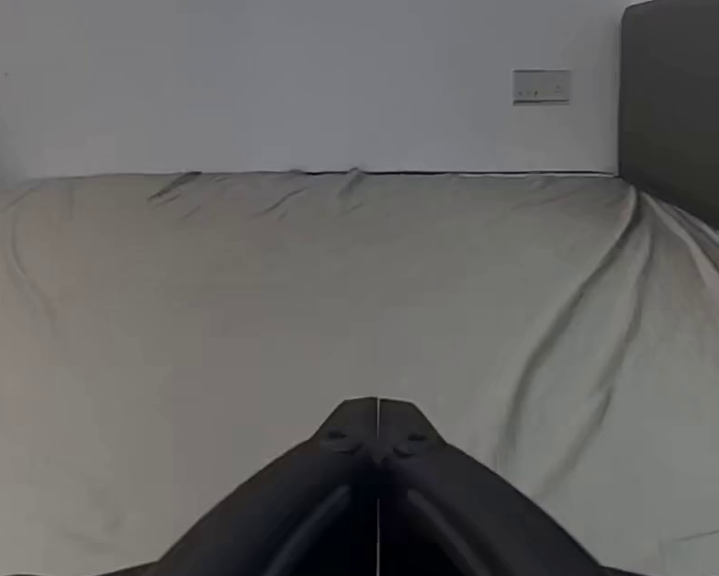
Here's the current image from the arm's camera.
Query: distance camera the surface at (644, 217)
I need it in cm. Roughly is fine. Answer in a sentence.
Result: In this image, the depth of the surface at (644, 217) is roughly 101 cm.
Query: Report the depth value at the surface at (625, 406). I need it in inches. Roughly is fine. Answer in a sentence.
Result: The surface at (625, 406) is at a depth of 19 in.
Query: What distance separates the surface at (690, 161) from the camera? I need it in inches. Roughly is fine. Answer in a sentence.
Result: The estimated depth of the surface at (690, 161) from the camera is 39 in.
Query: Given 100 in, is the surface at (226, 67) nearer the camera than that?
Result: Yes.
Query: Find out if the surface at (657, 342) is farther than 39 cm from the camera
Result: Yes.
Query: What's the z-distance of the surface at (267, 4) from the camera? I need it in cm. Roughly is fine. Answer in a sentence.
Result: The surface at (267, 4) lies at roughly 131 cm from the camera.
